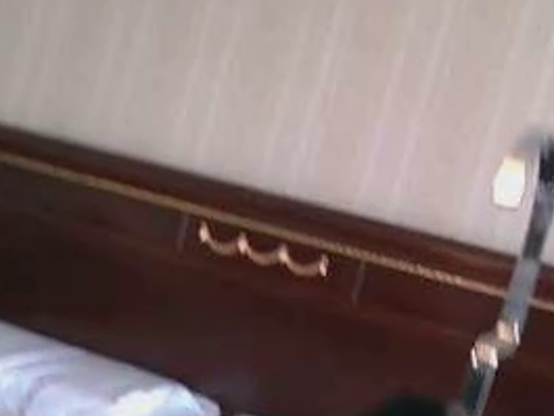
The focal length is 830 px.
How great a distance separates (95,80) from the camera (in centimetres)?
236.5

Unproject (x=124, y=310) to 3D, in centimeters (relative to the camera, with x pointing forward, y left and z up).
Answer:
(218.5, 39.4, -27.1)

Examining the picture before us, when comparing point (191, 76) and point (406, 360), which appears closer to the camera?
point (406, 360)

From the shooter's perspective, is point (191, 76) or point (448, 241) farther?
point (191, 76)

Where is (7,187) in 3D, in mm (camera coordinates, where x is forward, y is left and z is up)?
(2366, 736, 51)

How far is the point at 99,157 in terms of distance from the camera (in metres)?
2.247

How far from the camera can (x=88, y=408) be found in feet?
5.692

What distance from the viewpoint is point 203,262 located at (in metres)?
2.113

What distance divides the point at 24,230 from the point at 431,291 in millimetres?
1144

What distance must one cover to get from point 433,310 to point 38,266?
109.5 centimetres

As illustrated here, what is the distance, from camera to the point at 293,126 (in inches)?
83.67

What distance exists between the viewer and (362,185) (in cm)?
203.4

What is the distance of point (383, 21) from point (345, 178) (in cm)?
39.7

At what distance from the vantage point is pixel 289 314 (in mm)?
2010

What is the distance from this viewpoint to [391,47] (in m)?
2.058

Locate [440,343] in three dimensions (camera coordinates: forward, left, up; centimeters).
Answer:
(185.8, -37.7, -31.3)

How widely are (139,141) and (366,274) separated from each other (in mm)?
750

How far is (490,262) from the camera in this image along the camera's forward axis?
1833 mm

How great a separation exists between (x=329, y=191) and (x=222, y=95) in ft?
1.296

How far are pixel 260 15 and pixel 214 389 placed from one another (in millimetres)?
967
